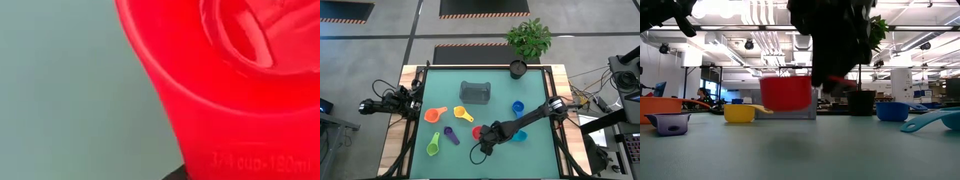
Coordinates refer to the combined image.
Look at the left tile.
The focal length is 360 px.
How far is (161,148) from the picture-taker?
0.579ft

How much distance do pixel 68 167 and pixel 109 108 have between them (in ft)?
0.121

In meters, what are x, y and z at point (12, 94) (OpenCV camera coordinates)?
(-0.074, 0.003, 0.204)

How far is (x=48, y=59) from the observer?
7.84 inches

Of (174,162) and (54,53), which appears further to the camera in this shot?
(54,53)

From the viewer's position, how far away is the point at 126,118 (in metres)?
0.183

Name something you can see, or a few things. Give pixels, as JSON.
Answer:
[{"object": "red cup", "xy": [285, 46]}]

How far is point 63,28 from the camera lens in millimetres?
198

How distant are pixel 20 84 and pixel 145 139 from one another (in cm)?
7.3

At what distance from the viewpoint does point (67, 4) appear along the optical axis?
0.650 feet

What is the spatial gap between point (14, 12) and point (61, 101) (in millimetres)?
53

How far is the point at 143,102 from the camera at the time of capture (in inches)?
7.12

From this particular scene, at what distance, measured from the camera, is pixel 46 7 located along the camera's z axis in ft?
0.661

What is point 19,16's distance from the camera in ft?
0.677

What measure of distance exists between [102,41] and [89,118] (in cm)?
3.9

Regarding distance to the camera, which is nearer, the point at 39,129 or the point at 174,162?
the point at 174,162

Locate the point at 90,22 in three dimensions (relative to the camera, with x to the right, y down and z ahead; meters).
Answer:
(-0.033, -0.033, 0.193)
